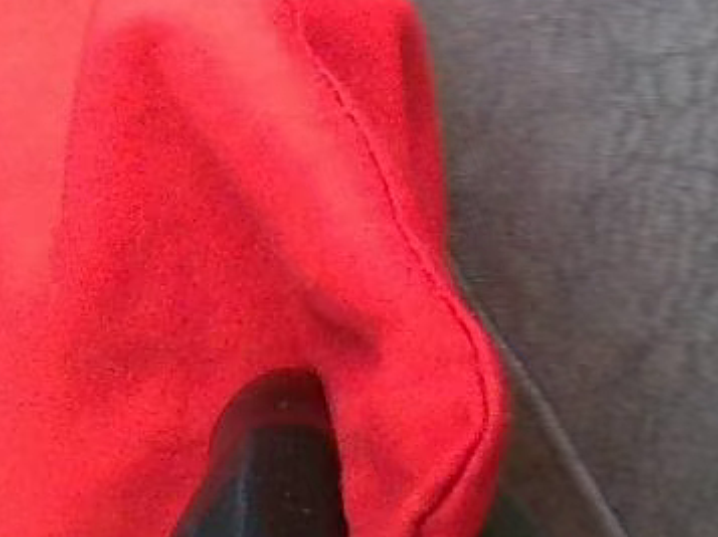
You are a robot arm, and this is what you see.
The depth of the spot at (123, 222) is 98 mm.
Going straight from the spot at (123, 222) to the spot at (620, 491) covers 82 mm.
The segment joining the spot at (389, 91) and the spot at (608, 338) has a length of 60 mm.
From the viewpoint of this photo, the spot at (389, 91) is 84 mm away.
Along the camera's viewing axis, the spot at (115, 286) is 102 mm out.
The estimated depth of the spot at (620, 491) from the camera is 125 mm.
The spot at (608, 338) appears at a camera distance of 125 mm.
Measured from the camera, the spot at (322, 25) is 82 mm away.
